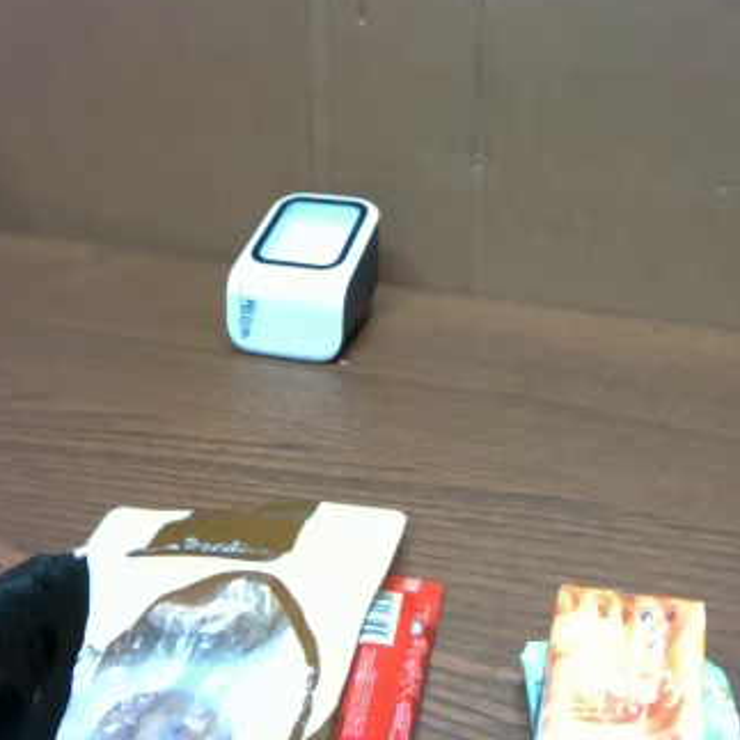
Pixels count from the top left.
[request] up/down in my cam frame to face the pale green packet at 718,706
[reply] down
[request] I need to center on the thin red packet at 397,635. Shift left or right?
[reply] left
[request] Which side of the fingers is the pale green packet at 718,706 on, and how far over? (in cm)
[reply] right by 8.6
[request] If the end effector travels 5 centimeters straight along where it's pointed, does it stop short of the pale green packet at 718,706? Yes or no?
[reply] Yes
[request] Along the gripper's pointing direction, would the thin red packet at 397,635 lie beyond a 6.4 centimeters advance? Yes or no?
[reply] Yes
